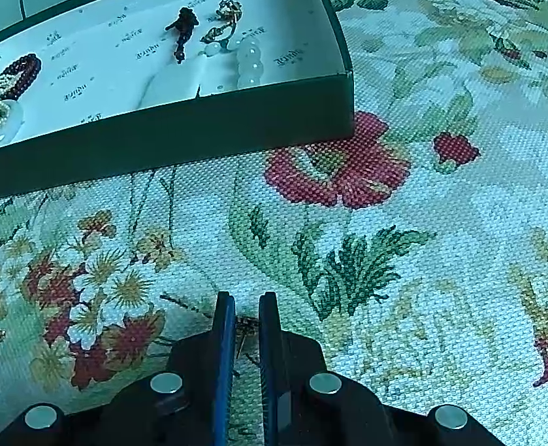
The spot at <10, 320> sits 15 cm from the camera.
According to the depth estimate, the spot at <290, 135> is 17 cm from the camera.
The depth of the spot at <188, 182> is 18 cm.
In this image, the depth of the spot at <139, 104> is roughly 22 cm.
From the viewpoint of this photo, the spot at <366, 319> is 13 cm away.
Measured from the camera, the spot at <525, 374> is 11 cm away.
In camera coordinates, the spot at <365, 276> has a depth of 14 cm.
